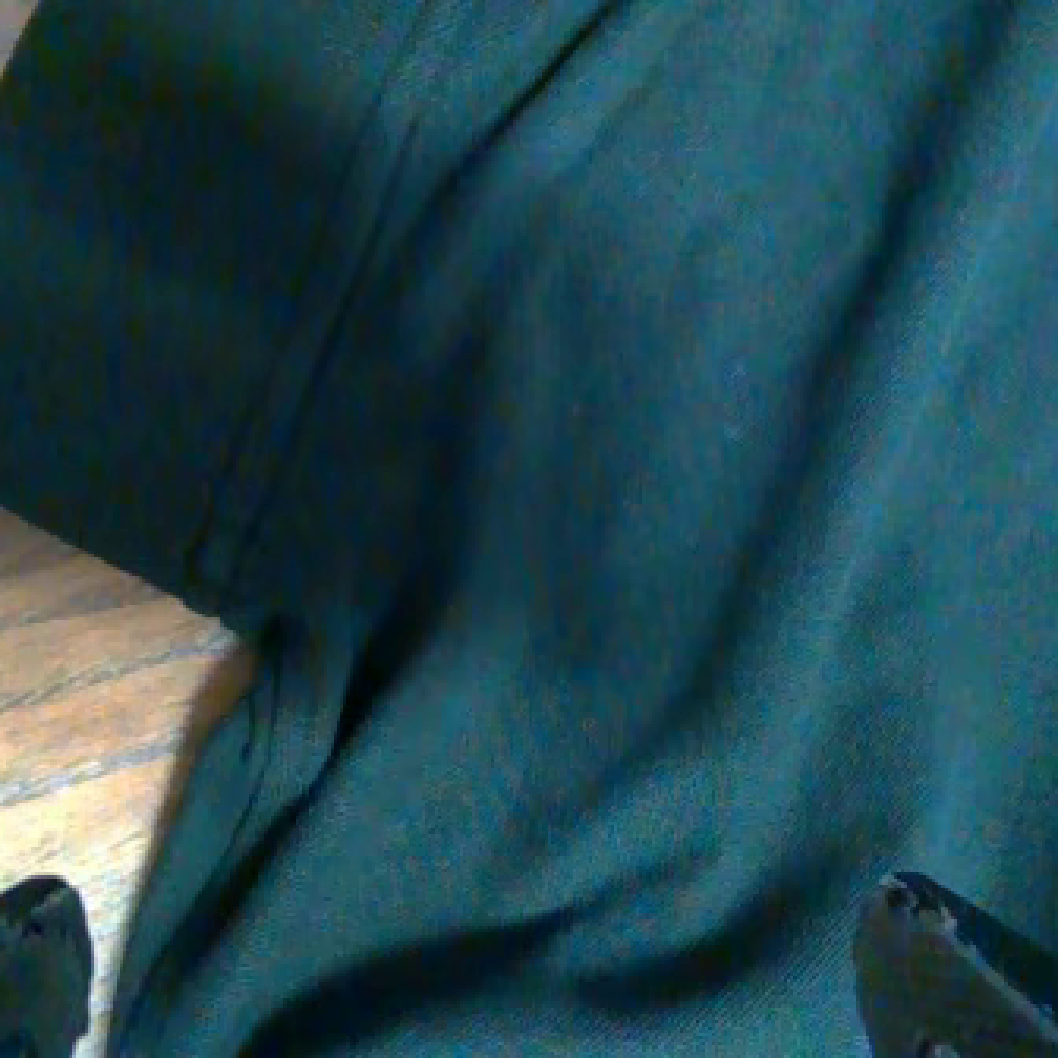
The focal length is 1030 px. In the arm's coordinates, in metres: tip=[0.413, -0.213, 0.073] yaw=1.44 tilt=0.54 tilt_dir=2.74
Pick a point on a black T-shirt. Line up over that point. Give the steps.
Black T-shirt: pixel (776, 404)
Where the gripper would land: (399, 796)
Offset right in the picture ≈ 0.067 m
Offset up in the picture ≈ 0.069 m
Picture right, in the arm's axes = (cos(yaw), sin(yaw)) = (cos(1.44), sin(1.44)) = (0.130, 0.991)
Picture up, in the arm's axes = (-sin(yaw), cos(yaw)) = (-0.991, 0.130)
Move = offset right · picture right + offset up · picture up = 0.067 · (0.130, 0.991) + 0.069 · (-0.991, 0.130) = (-0.060, 0.075) m
New position = tip + move = (0.413, -0.213) + (-0.060, 0.075) = (0.353, -0.138) m
Distance to move = √((-0.060)² + 0.075²) = 0.096 m
Lined up before moving (within 0.02 m)? 0.096 ≥ 0.02, so no
